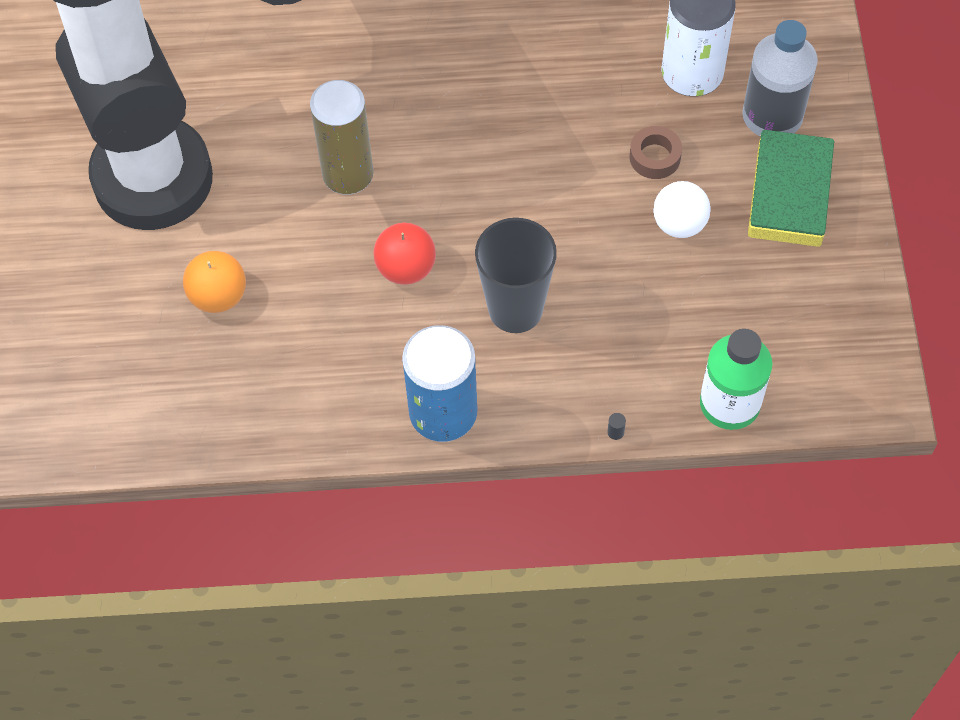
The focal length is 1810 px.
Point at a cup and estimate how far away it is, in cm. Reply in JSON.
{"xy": [515, 264], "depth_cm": 177.3}
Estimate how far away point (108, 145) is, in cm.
170.4
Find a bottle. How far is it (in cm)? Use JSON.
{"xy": [780, 80], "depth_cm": 179.5}
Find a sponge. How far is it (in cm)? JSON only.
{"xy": [791, 188], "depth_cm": 182.2}
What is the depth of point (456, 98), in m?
1.913
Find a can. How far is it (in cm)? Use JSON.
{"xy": [342, 136], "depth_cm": 176.2}
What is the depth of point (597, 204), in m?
1.851
